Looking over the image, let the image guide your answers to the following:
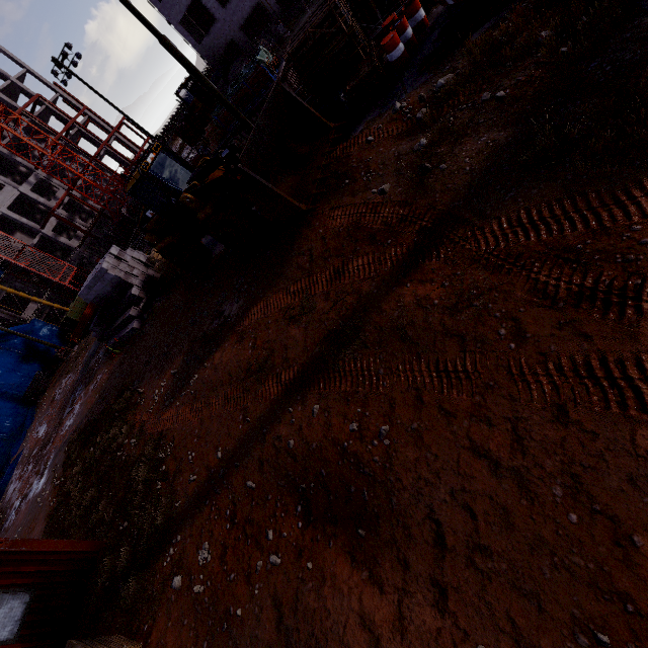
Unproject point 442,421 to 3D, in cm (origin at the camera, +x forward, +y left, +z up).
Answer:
(476, -175, -144)

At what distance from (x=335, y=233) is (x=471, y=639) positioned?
26.3 feet

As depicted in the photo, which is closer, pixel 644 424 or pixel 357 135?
pixel 644 424

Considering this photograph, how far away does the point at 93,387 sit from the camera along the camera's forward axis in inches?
779

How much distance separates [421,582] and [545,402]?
2.72 metres

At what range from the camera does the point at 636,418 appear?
3402mm

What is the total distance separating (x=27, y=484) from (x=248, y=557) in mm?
22741

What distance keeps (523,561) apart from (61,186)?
5909cm

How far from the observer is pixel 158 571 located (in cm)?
767

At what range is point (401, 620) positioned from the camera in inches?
156

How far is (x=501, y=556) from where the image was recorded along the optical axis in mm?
3662

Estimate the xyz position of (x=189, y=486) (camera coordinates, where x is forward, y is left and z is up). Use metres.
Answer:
(8.34, 3.45, -4.18)

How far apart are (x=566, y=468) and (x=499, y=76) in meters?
8.29

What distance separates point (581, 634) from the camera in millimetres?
3051

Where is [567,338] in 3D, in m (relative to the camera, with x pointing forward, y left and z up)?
(4.17, -3.13, -0.19)

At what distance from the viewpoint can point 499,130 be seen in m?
6.61

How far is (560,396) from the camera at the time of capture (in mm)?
3945

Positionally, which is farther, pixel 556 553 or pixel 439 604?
pixel 439 604

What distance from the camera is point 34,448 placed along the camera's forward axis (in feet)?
78.1

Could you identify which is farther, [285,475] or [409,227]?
[409,227]

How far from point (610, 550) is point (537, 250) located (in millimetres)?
3799

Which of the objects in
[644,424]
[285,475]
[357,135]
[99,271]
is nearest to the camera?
[644,424]

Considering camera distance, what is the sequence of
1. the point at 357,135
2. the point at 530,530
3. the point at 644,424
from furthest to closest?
the point at 357,135, the point at 530,530, the point at 644,424
